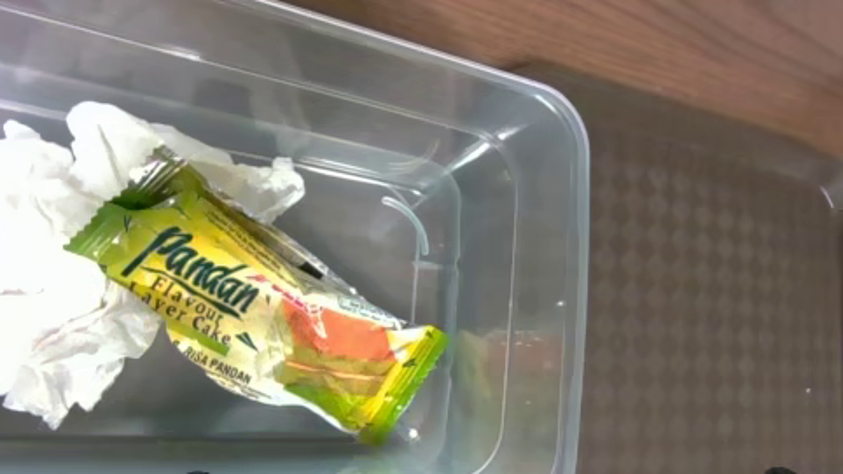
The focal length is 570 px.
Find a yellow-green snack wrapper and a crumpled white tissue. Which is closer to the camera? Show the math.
Yellow-green snack wrapper: pixel (252, 308), depth ≈ 20.4 cm
Crumpled white tissue: pixel (25, 299), depth ≈ 17.6 cm
Comparison: 17.6 < 20.4
Closer to the camera: crumpled white tissue
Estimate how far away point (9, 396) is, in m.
0.177
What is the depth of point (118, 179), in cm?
18.2
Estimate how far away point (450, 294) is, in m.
0.254
